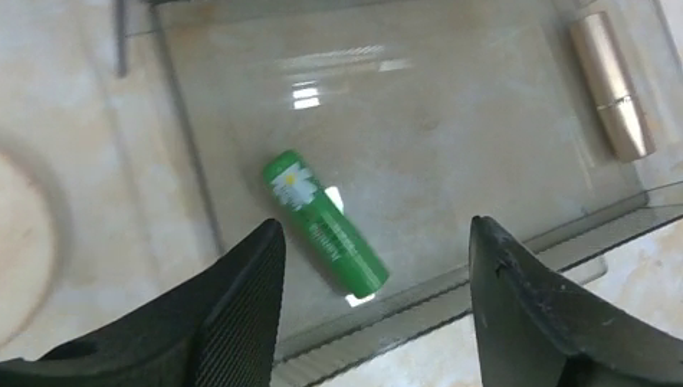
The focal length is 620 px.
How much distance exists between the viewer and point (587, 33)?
0.319 meters

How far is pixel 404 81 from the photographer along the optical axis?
30.1 cm

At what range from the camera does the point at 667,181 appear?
34.5 cm

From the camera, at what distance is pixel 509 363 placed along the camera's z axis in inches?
3.95

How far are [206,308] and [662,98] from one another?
342 mm

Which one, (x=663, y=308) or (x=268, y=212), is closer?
(x=268, y=212)

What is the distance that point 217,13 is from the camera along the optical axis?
277mm

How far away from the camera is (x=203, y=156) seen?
0.874 ft

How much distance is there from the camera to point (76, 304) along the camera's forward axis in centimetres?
24.5

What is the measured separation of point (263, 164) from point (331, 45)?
0.067 m

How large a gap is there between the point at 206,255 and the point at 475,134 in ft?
0.468

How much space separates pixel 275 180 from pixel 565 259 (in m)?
0.148

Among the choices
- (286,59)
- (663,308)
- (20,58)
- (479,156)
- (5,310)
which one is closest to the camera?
(5,310)

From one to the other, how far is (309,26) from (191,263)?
12.0 centimetres

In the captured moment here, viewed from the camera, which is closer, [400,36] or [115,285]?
[115,285]

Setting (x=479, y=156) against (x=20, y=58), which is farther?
(x=479, y=156)

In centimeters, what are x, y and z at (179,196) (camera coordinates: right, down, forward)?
(-6.7, 0.1, 26.1)

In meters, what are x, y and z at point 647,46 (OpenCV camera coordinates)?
(0.183, -0.088, 0.355)

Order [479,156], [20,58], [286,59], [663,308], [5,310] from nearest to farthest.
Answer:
[5,310], [20,58], [286,59], [479,156], [663,308]

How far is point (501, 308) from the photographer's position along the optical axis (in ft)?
0.349

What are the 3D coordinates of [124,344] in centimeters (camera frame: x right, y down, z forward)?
(-2.6, 1.8, 7.8)

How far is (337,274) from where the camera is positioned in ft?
0.876

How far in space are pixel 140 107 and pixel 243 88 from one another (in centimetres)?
4.4
